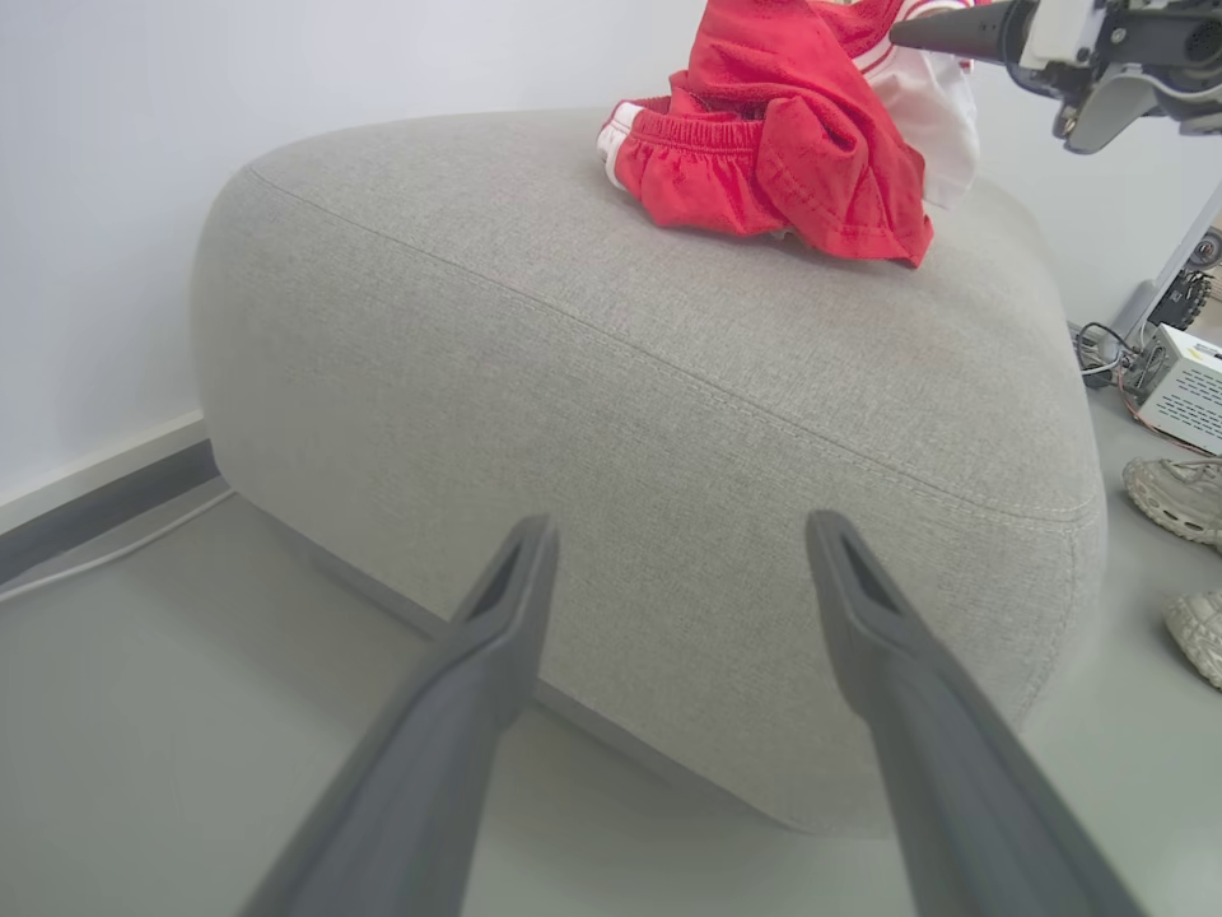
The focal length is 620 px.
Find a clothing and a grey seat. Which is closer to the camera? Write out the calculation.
Clothing: at (794, 153), depth ≈ 32.4 cm
Grey seat: at (642, 357), depth ≈ 29.1 cm
Compare the depths: 29.1 < 32.4
Closer to the camera: grey seat
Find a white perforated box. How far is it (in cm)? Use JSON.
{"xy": [1214, 387], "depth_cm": 116.4}
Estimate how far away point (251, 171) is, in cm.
34.3
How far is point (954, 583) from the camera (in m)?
0.270
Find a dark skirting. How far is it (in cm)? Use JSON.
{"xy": [32, 535], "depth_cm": 47.6}
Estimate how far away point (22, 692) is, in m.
0.393
